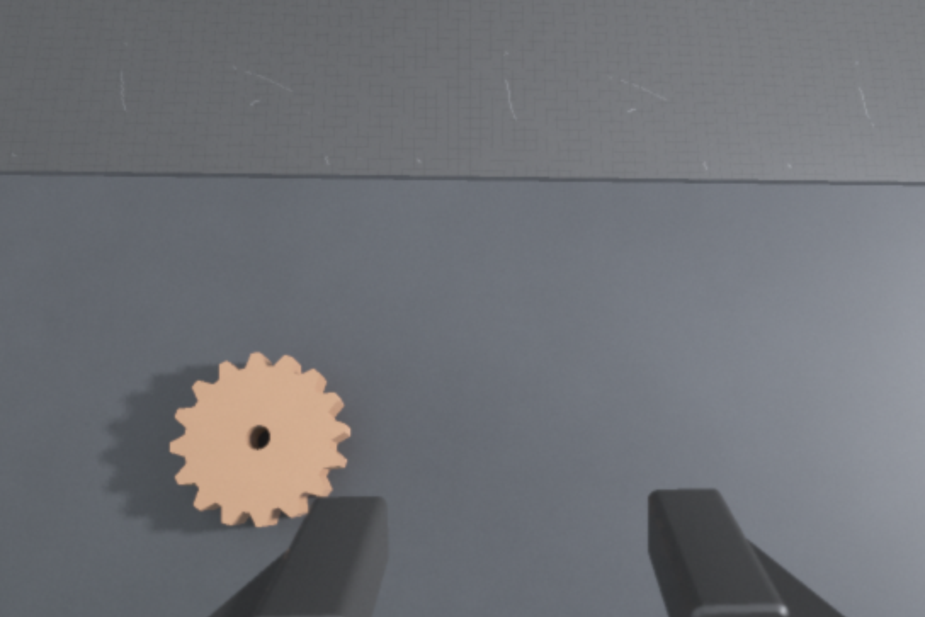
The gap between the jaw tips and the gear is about 11.1cm.
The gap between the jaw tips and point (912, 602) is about 15.3cm.
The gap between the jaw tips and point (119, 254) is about 15.5cm.
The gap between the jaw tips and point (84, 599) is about 14.2cm.
